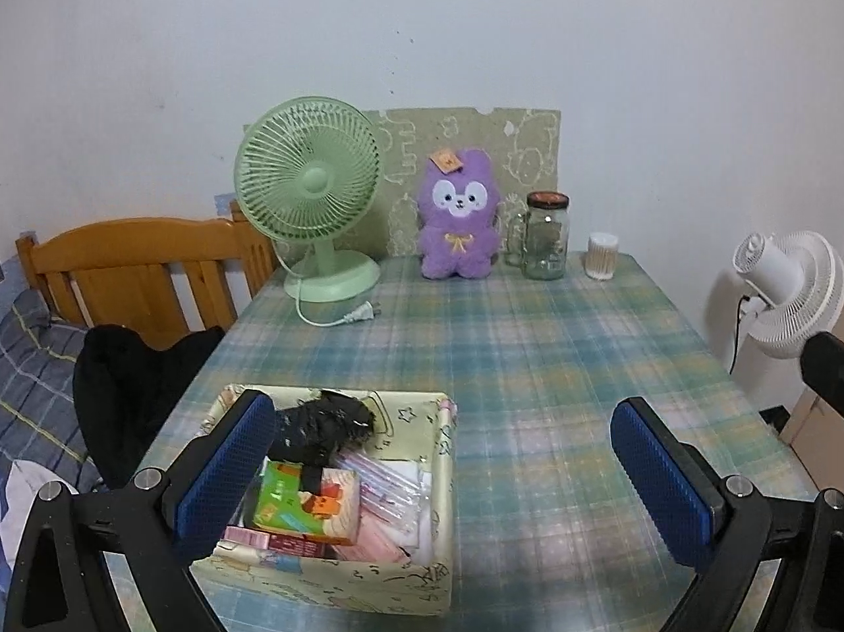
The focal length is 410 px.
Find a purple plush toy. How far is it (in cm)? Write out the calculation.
Pixel: (458, 226)
Endpoints: (457, 154), (459, 277)
Span in the image = √((459 - 457)² + (277 - 154)²) = 123 px
Actual span ≈ 21.2 cm
Depth = focal length · actual span / span in the image = 410 · 21.2 / 123 = 70.7 cm
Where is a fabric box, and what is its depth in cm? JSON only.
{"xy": [331, 496], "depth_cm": 24.4}
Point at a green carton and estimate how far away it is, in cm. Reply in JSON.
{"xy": [298, 503], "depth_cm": 23.7}
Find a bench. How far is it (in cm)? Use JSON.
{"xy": [542, 345], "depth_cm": 51.9}
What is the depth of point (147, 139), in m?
0.663
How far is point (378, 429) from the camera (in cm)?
31.6
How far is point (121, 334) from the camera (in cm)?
69.2
